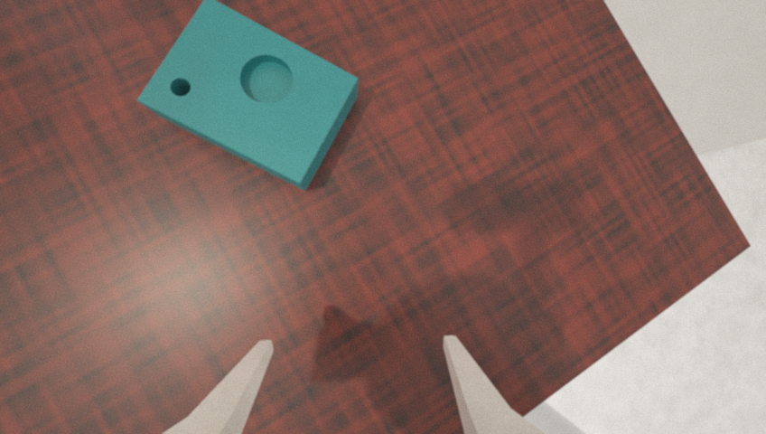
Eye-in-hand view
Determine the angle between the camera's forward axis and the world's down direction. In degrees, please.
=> 9
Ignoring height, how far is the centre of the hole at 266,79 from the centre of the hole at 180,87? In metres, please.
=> 0.039
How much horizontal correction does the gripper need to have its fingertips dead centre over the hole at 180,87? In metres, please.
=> 0.138
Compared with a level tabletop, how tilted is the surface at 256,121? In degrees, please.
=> 0
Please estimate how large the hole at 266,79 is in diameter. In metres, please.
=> 0.025
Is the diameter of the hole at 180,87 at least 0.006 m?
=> Yes
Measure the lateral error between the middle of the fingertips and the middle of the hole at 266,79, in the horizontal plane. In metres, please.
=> 0.126
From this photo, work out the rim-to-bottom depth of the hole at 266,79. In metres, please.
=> 0.006
